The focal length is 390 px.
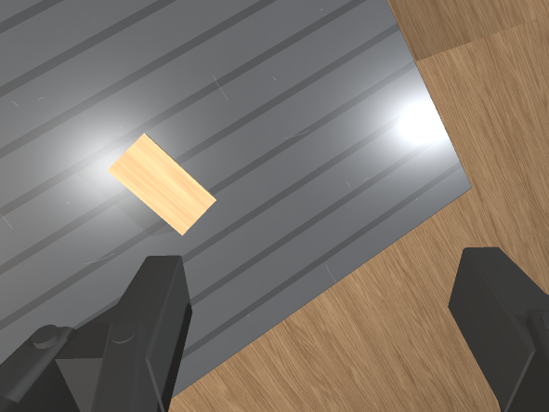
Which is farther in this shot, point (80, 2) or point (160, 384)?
point (80, 2)

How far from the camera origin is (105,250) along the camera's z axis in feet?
1.091

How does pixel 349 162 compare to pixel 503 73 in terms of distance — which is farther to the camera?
pixel 503 73

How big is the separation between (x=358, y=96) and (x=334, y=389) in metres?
1.358

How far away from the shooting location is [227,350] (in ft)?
1.222

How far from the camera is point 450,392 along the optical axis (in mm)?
1596

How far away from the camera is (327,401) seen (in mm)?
1464

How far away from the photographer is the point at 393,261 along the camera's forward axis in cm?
144.3

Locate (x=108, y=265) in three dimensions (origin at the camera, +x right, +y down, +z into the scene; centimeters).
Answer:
(-14.3, 5.1, 33.5)

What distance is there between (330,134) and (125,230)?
20.3cm

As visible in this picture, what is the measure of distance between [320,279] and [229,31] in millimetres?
243

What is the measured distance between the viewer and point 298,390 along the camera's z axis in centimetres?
142.8

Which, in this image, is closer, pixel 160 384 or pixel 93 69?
pixel 160 384

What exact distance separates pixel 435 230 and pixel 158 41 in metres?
1.363

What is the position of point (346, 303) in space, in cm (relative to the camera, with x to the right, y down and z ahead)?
(26.4, 35.4, 142.3)

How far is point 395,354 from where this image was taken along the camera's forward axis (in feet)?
4.940

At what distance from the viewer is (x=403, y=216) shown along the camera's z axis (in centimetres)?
39.7
